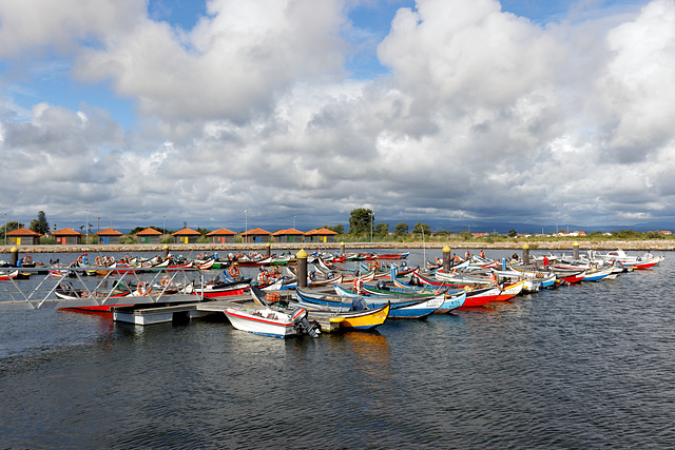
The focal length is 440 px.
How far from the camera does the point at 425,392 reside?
17.2 metres

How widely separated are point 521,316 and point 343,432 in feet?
74.3

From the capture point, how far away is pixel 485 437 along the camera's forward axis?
1362 centimetres

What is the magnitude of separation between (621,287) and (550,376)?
3634cm

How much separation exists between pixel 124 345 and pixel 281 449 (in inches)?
606

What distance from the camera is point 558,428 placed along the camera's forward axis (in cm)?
1430

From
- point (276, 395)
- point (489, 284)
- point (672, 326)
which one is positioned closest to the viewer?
point (276, 395)

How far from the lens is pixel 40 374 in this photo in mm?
19297

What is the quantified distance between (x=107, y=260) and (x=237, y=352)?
54.7 meters

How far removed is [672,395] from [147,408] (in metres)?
19.6

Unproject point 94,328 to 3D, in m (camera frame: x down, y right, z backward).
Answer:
(6.72, -15.81, -28.81)

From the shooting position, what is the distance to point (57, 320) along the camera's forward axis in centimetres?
3131

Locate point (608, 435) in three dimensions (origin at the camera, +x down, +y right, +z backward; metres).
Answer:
(6.59, 8.45, -13.84)

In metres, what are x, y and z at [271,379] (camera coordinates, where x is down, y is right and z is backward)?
(6.48, -2.75, -18.52)

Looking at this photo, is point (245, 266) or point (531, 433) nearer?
point (531, 433)

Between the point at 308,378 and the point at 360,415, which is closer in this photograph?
the point at 360,415

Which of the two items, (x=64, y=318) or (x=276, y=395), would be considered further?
(x=64, y=318)

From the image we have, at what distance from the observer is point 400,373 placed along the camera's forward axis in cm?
1941

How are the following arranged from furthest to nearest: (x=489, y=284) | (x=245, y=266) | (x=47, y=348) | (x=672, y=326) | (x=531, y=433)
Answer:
(x=245, y=266)
(x=489, y=284)
(x=672, y=326)
(x=47, y=348)
(x=531, y=433)

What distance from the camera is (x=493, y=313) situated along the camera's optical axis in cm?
3375

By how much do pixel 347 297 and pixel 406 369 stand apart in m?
12.6

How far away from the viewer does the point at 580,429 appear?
46.8 feet
